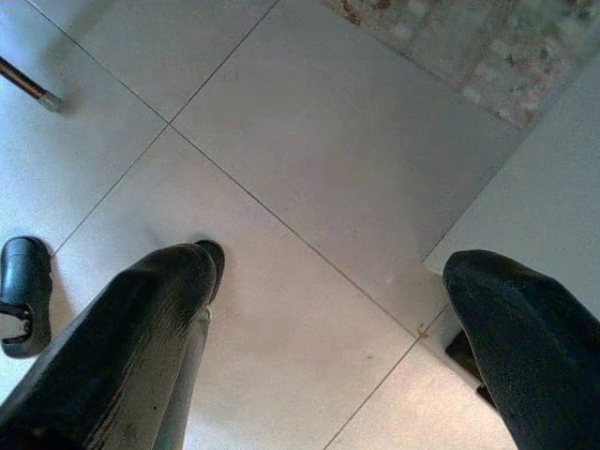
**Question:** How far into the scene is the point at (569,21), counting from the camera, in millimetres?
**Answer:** 679 millimetres

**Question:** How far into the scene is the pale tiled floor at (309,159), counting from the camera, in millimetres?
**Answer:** 659 millimetres

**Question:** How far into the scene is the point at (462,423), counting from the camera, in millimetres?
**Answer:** 700 millimetres

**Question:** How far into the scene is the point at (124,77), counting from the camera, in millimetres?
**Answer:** 634 millimetres

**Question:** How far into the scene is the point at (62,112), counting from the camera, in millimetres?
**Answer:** 629 millimetres

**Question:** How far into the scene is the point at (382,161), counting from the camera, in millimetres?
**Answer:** 669 millimetres

